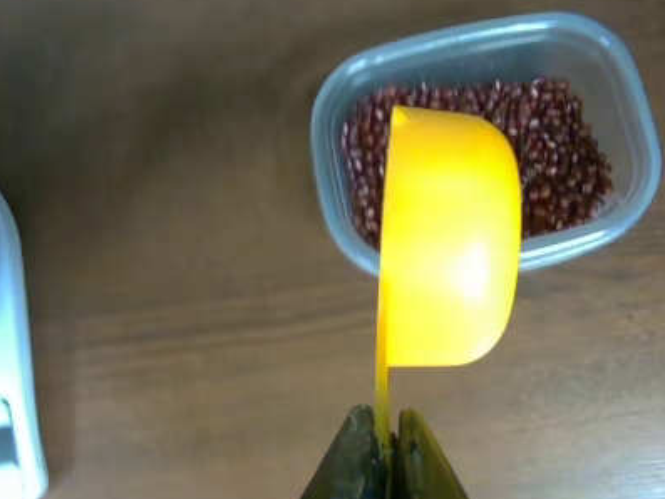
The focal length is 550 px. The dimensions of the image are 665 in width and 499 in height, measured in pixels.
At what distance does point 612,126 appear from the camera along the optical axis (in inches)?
10.22

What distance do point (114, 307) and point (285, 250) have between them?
111mm

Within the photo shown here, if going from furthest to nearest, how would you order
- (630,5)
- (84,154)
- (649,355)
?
(84,154) → (630,5) → (649,355)

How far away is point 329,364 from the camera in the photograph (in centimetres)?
32.2

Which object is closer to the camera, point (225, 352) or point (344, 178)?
point (344, 178)

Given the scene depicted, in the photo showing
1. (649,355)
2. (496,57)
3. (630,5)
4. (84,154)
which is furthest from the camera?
(84,154)

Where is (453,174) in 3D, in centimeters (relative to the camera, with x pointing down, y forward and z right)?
(-1.4, 9.7, 2.2)

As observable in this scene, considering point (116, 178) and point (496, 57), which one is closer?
point (496, 57)

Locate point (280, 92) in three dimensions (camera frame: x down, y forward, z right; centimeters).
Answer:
(-10.1, 35.3, -3.2)

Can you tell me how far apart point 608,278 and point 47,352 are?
34.0cm

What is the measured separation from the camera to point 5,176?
0.38m

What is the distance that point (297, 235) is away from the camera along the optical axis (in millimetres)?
336

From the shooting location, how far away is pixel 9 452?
1.078 ft

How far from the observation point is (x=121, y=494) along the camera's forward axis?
1.091 ft

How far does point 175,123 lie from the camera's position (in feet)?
1.19

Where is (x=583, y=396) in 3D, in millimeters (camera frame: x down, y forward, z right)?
(83, 295, 142)

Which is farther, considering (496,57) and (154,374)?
(154,374)

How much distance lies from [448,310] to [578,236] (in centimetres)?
16.6

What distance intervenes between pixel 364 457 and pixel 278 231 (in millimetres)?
270

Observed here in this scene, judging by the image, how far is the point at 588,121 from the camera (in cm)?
28.1

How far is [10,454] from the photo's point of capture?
32.8 cm

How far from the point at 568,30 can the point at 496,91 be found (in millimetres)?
49

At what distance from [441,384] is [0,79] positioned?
353 mm
